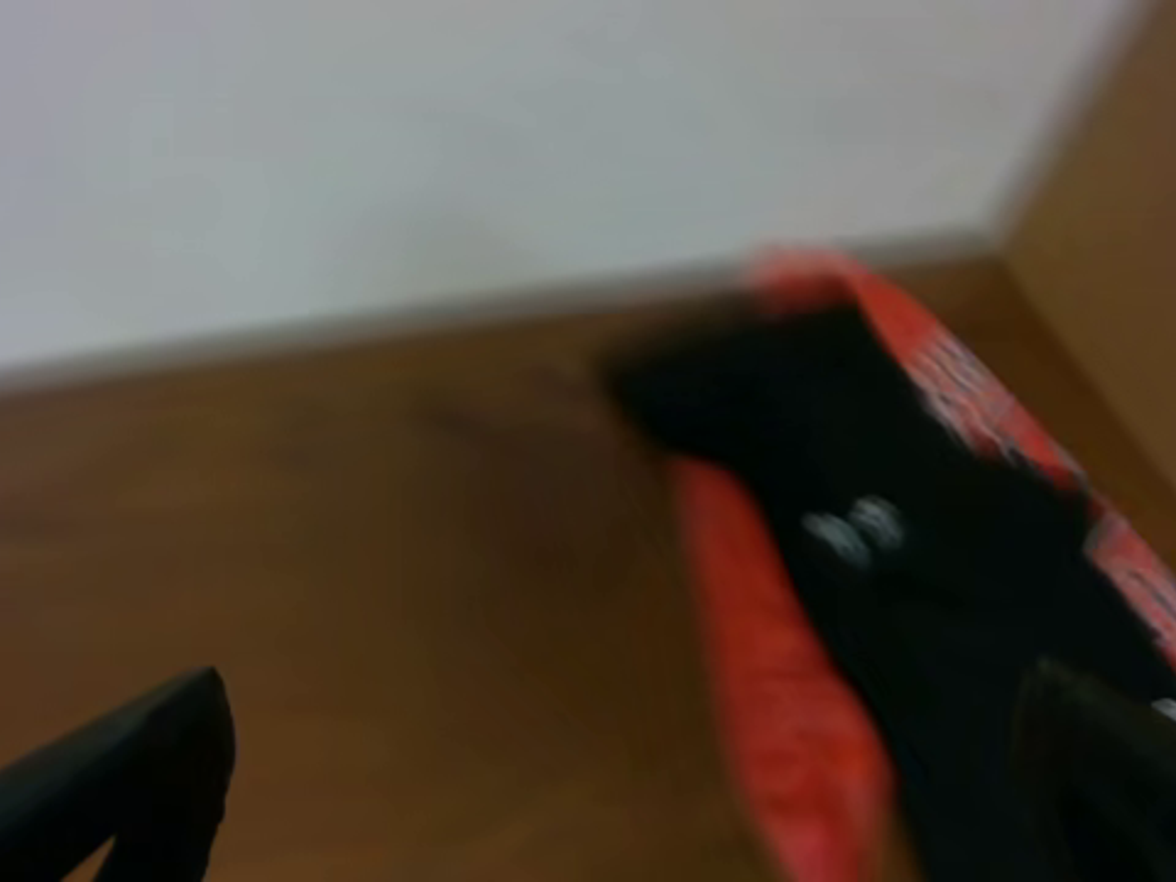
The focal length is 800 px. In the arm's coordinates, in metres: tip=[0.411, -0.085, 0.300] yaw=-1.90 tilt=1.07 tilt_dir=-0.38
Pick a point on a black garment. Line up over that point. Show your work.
Black garment: pixel (929, 537)
Spot straight below the gripper: below the image
Error right in the image ~ 0.203 m
Error up in the image ~ 0.195 m
Image right, in the arm's axes = (cos(yaw), sin(yaw)) = (cos(-1.90), sin(-1.90)) = (-0.323, -0.946)
Image up, in the arm's axes = (-sin(yaw), cos(yaw)) = (0.946, -0.323)
Move = error right * image right + error up * image up = 0.203 * (-0.323, -0.946) + 0.195 * (0.946, -0.323) = (0.119, -0.255) m
Target = tip + move = (0.411, -0.085) + (0.119, -0.255) = (0.530, -0.340) m
Length of the move = sqrt(0.119**2 + (-0.255)**2) = 0.281 m
Lined up already (within 0.02 m)? 0.281 >= 0.02, so no
